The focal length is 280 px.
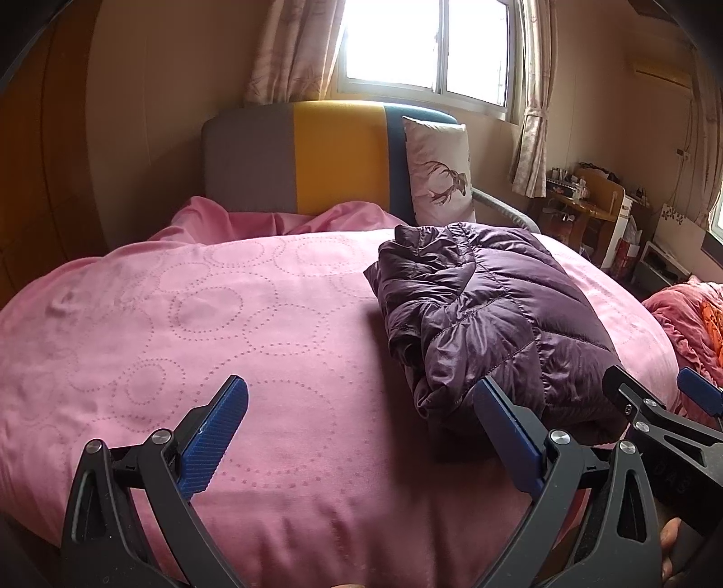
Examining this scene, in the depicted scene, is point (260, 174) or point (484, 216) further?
point (484, 216)

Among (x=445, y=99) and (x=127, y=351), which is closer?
(x=127, y=351)

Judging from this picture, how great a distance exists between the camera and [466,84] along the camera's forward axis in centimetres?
121.8

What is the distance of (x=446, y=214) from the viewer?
3.440ft

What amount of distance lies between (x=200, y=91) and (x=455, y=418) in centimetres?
152.9

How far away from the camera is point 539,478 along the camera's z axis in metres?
0.05

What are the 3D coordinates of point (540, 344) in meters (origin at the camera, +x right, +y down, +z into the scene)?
(0.127, 0.030, 0.166)

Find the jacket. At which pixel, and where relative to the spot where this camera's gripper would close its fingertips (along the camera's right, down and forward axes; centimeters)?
(488, 317), offset (9.2, -2.4, 5.5)

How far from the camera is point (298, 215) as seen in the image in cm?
103.3

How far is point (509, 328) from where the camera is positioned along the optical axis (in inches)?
6.86

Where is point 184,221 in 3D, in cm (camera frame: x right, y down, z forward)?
(-57.3, -26.1, 74.4)

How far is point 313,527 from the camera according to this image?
0.14 meters

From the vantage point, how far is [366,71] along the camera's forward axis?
1.10 meters

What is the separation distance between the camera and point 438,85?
118.3 centimetres

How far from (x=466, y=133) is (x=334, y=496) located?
131.9 cm

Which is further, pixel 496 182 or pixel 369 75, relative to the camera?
pixel 496 182

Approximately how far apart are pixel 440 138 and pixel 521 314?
40.91 inches

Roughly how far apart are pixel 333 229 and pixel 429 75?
115.5cm
